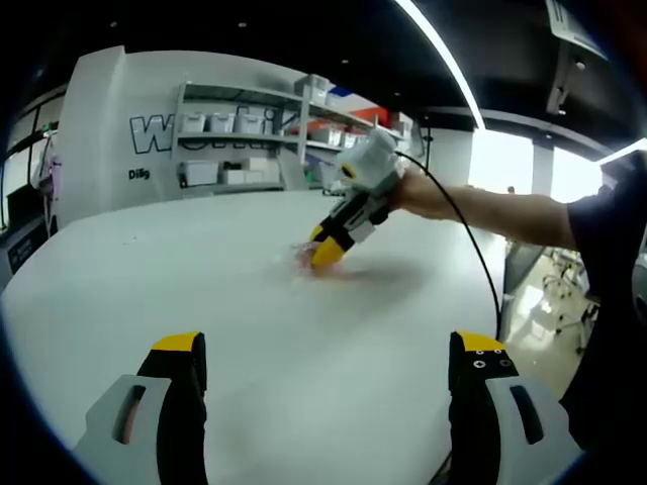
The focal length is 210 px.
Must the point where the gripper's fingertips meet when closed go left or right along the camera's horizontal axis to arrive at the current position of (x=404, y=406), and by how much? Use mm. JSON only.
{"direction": "right", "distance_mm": 61}

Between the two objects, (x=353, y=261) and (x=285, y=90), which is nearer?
(x=353, y=261)

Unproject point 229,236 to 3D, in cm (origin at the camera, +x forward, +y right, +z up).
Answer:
(45.0, -22.2, 1.6)

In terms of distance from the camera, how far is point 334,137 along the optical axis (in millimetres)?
2829

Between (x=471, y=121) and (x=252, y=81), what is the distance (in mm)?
4859

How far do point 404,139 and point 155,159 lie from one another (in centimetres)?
440.1

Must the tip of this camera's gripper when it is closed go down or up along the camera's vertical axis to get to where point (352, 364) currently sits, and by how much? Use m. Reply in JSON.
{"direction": "down", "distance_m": 0.054}

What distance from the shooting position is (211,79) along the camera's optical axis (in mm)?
1802

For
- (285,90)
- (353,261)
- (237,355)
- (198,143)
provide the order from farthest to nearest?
(285,90) > (198,143) > (353,261) > (237,355)

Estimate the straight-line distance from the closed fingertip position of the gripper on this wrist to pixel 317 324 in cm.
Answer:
9.6

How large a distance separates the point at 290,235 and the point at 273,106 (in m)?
2.73

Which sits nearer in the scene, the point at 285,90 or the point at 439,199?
the point at 439,199

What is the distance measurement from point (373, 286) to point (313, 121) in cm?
331.8

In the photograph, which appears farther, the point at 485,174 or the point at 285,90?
the point at 485,174

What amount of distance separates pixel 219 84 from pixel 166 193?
1.34 meters

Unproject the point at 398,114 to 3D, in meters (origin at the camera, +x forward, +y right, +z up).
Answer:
(3.924, 1.555, 2.845)

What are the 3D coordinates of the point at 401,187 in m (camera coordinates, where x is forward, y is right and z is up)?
(0.304, 0.112, 0.085)

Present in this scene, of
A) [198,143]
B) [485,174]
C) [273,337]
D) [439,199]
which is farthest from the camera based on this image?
[485,174]

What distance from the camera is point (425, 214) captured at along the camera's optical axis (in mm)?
317

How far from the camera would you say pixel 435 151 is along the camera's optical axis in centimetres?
463.2

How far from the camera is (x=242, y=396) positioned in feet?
0.39

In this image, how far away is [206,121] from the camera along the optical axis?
1737 mm

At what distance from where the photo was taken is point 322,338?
195 millimetres

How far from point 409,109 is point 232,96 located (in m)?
4.02

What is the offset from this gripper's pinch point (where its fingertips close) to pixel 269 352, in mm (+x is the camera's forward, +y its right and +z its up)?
(45, -50, -47)

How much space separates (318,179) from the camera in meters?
2.85

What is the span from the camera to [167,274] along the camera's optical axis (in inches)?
10.32
